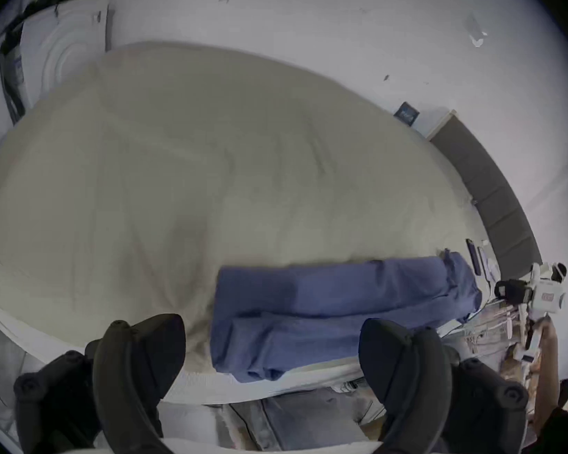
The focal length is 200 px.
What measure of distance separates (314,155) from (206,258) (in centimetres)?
27.7

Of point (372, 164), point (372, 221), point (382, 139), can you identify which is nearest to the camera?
point (372, 221)

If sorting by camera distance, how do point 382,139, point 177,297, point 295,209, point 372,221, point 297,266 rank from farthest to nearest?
point 382,139 → point 372,221 → point 295,209 → point 297,266 → point 177,297

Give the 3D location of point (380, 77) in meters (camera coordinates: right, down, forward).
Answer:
(0.591, -0.900, 0.865)

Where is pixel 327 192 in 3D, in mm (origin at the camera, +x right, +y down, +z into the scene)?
(73, -58, 322)

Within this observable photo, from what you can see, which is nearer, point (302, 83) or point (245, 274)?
point (245, 274)

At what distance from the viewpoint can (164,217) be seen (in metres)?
0.199

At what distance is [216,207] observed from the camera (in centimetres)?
23.1

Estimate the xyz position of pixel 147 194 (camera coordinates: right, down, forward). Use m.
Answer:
(-0.167, -0.041, 0.201)

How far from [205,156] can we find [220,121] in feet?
0.341

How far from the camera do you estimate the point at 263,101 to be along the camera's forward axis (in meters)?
0.402

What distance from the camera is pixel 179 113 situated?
0.936 feet

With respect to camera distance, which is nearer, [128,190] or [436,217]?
[128,190]

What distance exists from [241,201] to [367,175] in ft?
0.995

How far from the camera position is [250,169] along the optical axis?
0.918 feet

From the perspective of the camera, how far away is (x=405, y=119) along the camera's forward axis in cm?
109.8

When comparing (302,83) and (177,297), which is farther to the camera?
(302,83)

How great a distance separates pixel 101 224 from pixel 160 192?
84mm

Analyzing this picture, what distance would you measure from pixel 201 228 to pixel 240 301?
9.4 cm

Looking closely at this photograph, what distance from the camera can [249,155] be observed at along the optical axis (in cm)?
29.4

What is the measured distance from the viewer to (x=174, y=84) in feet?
1.082

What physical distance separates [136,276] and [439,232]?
0.669 meters

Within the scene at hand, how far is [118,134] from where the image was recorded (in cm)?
21.8
